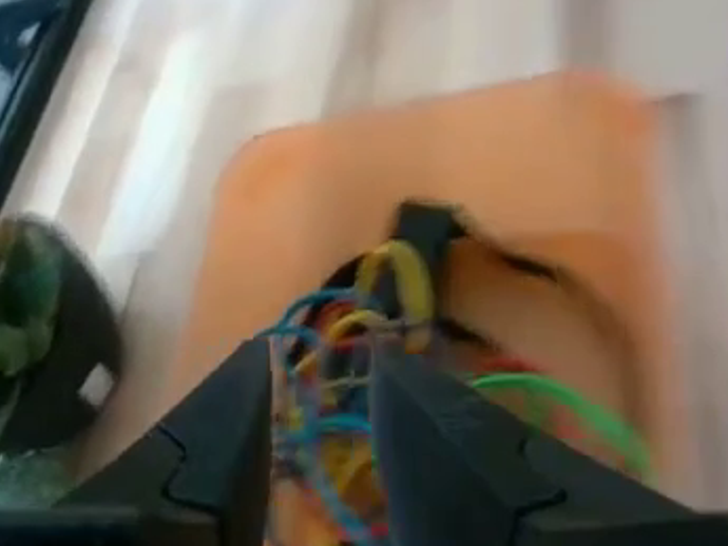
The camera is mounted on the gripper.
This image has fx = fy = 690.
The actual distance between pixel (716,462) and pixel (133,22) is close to 39.5 cm.
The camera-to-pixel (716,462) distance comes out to 19.7 cm.
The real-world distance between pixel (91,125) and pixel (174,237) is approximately 12.6 cm.
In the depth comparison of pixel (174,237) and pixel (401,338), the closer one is pixel (401,338).
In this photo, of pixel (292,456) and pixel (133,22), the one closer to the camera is pixel (292,456).
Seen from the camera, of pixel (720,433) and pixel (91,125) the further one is pixel (91,125).
